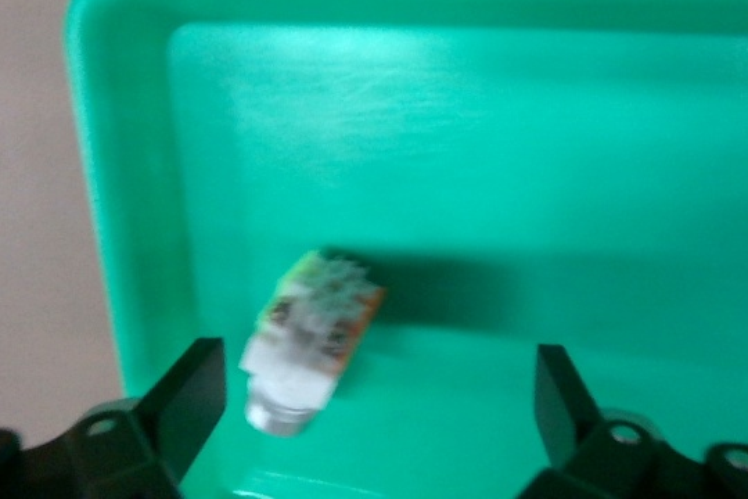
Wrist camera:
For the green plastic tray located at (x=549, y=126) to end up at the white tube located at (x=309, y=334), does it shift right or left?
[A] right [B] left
B
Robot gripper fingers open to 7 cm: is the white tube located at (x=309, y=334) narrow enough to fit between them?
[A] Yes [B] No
A
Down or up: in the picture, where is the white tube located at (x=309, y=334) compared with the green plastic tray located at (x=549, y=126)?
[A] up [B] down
B
